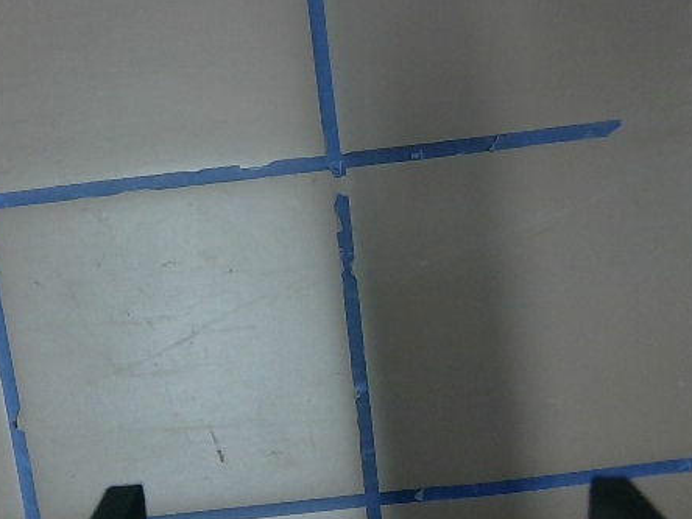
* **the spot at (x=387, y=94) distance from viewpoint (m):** 0.47
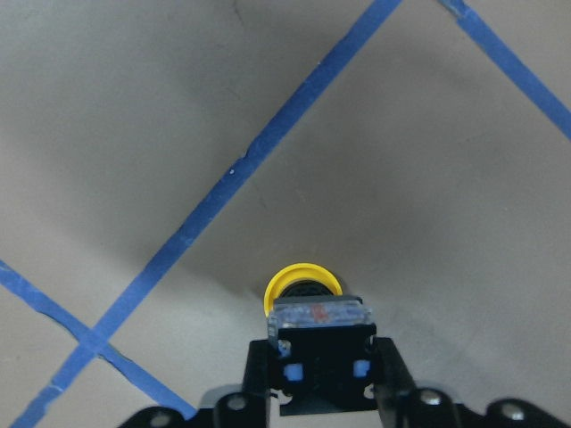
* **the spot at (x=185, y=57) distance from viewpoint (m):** 0.19
